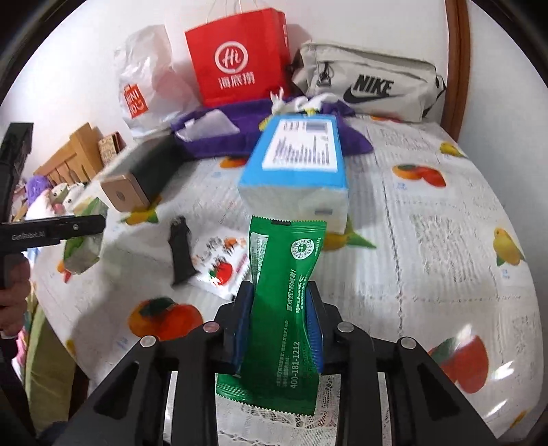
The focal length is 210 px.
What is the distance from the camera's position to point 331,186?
6.07 inches

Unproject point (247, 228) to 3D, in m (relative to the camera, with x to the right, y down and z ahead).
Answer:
(-0.031, -0.005, 0.209)

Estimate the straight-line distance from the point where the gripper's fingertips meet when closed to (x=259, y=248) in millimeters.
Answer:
31

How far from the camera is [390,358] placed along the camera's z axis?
0.061 meters

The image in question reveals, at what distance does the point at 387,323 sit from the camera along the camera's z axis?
0.426 ft

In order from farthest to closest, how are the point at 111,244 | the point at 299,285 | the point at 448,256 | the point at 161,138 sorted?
the point at 161,138 > the point at 111,244 > the point at 448,256 > the point at 299,285

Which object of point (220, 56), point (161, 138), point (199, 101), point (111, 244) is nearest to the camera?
point (111, 244)

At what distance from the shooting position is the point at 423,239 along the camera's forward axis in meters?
0.172

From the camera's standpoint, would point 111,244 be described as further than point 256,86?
No

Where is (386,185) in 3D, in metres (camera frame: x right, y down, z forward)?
(0.132, -0.059, 0.229)

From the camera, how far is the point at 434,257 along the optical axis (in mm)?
157

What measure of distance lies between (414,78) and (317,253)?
492 mm

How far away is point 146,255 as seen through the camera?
20.1cm

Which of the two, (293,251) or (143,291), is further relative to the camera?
(143,291)

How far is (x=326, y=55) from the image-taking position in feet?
1.093

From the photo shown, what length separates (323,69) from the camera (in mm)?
360

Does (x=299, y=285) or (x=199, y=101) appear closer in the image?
(x=299, y=285)

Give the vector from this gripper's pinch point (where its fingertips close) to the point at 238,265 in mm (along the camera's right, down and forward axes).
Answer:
(-35, -10, 45)

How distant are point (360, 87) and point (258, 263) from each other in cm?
44.3

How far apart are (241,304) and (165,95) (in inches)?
22.16

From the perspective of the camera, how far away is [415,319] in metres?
0.126

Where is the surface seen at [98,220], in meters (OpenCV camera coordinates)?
(-0.174, -0.012, 0.148)

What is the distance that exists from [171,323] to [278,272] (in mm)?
107

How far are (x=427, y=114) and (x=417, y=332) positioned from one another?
653 millimetres

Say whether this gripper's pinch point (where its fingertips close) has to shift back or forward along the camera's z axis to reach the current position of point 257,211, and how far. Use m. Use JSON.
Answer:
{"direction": "forward", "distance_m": 0.055}

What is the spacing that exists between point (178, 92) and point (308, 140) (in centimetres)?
46.5

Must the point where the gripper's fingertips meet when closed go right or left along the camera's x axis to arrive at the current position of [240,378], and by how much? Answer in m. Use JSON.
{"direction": "left", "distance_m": 0.020}
